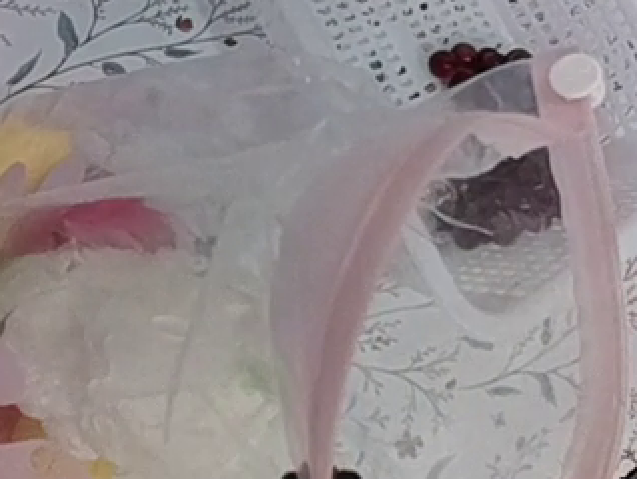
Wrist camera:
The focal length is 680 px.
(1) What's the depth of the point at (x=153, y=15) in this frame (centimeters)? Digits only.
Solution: 39.2
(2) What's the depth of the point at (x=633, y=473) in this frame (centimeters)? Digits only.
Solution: 47.3
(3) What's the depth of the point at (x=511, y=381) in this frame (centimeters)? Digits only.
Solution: 42.7
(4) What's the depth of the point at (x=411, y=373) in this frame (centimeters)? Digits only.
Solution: 40.9
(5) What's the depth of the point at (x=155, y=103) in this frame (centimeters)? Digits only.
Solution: 37.4
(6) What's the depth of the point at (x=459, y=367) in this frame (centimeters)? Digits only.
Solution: 42.0
